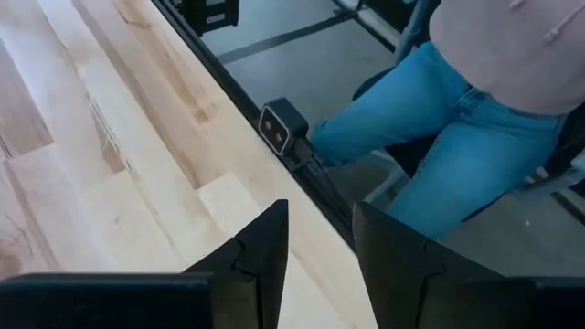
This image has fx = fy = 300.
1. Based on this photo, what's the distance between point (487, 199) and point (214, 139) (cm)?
61.3 centimeters
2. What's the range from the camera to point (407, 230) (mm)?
79 millimeters
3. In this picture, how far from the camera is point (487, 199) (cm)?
64.8 centimeters
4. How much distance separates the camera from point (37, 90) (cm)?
32.5 centimeters
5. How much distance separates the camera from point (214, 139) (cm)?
33.9 centimeters
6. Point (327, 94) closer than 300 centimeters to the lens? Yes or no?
Yes
